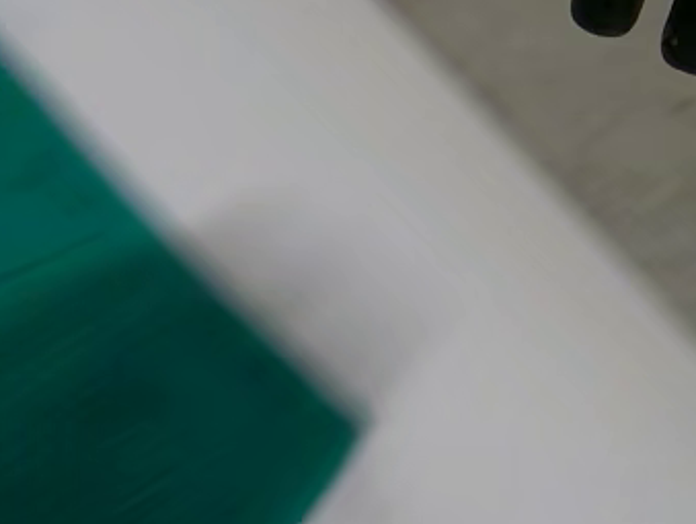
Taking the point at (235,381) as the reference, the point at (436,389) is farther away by 0.082 meters.
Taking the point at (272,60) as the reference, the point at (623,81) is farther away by 0.089 meters.
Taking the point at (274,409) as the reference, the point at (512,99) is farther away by 0.298 meters.
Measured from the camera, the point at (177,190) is 0.319 meters away.
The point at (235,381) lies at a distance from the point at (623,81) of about 0.388 meters.
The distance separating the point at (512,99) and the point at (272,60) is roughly 0.202 meters.
